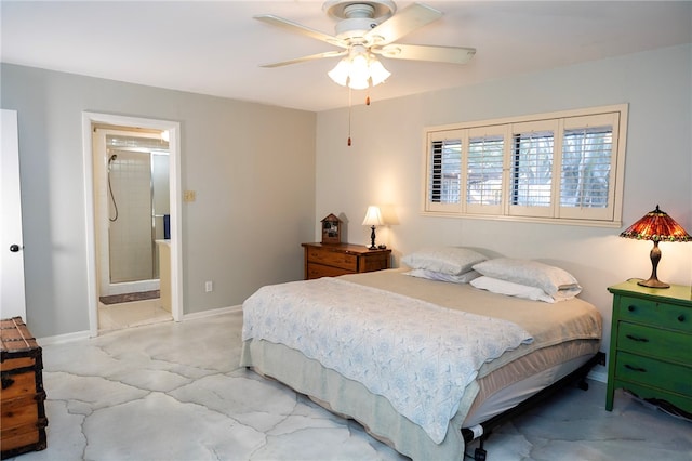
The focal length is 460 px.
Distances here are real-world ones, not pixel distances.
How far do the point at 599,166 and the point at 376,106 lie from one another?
2.38m

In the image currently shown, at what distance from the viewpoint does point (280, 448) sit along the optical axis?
242 centimetres

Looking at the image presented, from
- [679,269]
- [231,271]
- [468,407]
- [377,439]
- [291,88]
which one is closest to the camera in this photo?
[468,407]

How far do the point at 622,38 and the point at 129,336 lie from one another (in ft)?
14.9

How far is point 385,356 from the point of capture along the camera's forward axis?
2379mm

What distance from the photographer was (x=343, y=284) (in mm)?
3523

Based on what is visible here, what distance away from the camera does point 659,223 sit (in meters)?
2.82

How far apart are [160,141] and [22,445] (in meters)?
4.89

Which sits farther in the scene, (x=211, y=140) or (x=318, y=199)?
(x=318, y=199)

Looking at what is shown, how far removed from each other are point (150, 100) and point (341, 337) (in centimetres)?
314

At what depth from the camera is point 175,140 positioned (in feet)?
14.9

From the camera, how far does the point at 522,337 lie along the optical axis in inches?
95.9

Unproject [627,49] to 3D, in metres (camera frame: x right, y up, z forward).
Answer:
(1.90, 1.22, 3.09)

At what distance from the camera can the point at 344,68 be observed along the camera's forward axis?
241cm

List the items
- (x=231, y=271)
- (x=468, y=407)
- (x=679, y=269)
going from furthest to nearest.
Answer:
(x=231, y=271), (x=679, y=269), (x=468, y=407)

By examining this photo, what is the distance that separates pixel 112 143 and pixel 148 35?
3753 millimetres

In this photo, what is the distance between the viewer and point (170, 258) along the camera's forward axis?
4.96 metres

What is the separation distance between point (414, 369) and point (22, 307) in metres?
3.34

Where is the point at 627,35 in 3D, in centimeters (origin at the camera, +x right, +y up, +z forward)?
(173, 120, 280)

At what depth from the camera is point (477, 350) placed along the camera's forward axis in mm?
2191

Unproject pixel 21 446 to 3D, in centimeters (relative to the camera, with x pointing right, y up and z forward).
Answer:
(-166, -110, 233)

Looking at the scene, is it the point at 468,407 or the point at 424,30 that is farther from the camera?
the point at 424,30

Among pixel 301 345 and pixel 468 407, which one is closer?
pixel 468 407
